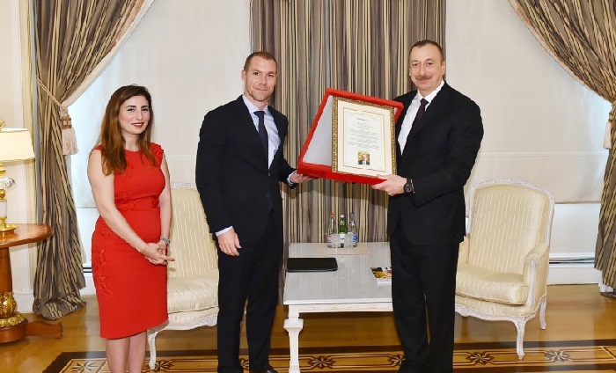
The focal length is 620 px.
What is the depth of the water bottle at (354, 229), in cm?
505.9
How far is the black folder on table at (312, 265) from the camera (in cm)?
421.1
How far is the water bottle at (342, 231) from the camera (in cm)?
498.8
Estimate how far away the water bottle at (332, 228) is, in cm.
509.4
